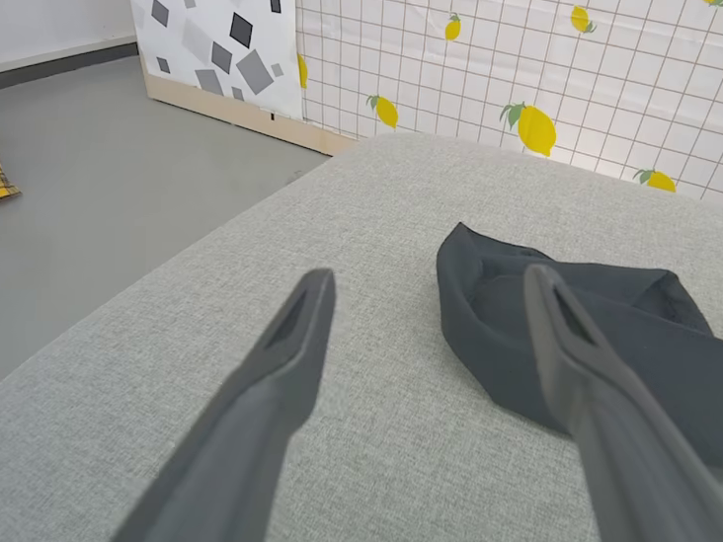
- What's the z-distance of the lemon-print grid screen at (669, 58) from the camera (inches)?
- 28.2 inches
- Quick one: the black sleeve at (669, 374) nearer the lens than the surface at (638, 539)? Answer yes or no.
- no
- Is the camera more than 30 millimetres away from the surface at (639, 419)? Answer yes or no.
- yes
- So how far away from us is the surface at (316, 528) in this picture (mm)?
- 186 millimetres
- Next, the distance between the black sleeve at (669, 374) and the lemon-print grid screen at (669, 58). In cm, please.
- 74.4 centimetres
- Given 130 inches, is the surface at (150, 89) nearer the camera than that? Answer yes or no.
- yes
